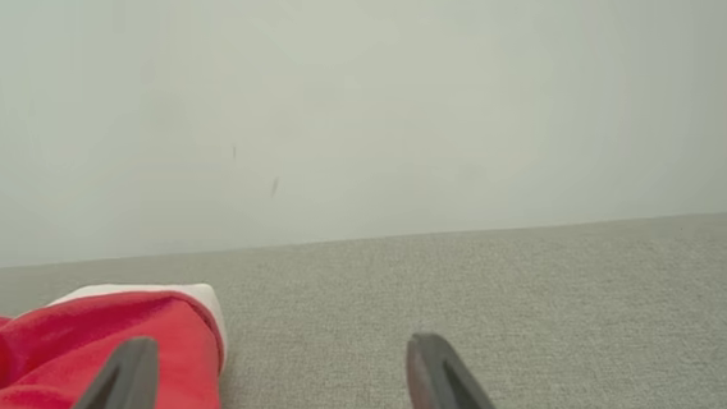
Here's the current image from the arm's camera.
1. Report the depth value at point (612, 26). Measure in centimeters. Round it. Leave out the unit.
56
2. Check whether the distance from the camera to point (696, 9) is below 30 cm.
No.
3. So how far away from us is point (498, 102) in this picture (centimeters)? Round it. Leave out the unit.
58
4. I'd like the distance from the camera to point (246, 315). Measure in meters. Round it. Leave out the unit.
0.35
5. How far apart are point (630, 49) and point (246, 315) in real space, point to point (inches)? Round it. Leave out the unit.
16
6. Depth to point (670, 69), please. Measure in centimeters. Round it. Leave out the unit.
57
